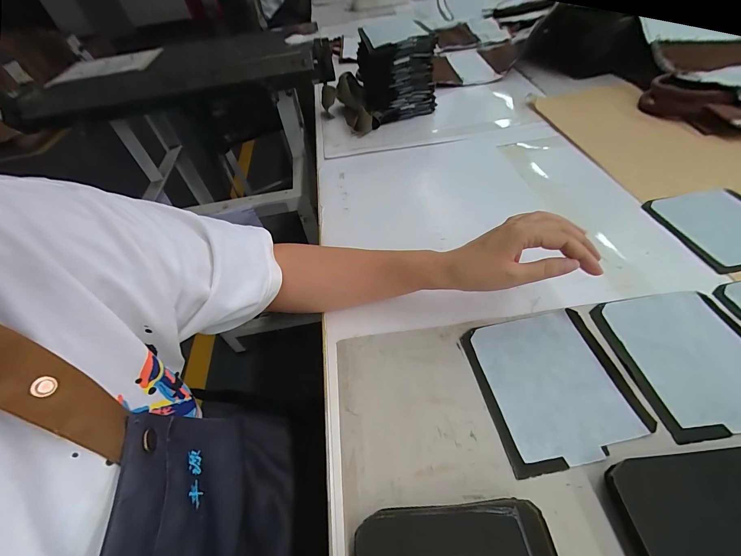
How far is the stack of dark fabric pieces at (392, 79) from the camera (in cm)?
65.5
